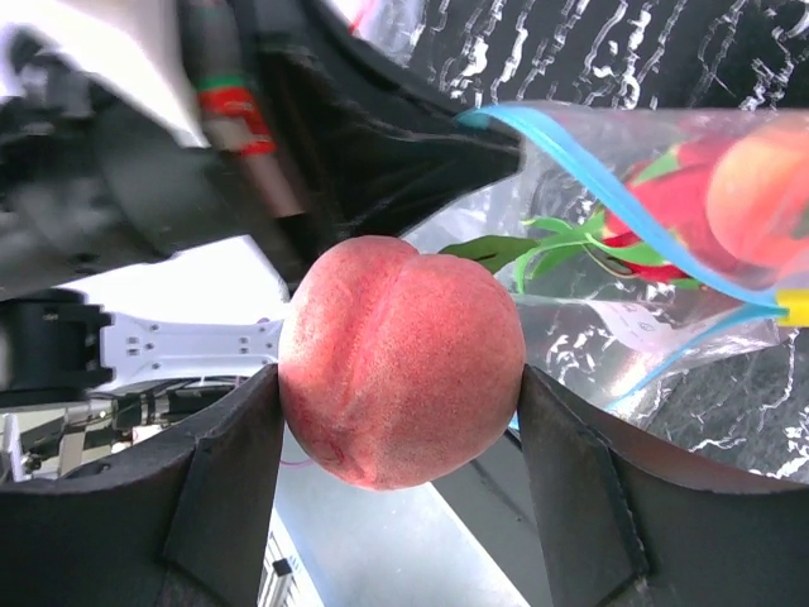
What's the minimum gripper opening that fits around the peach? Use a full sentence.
The peach has a width of 2.6 inches.
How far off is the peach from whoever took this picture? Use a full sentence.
The distance between the lens and the peach is 4.7 inches.
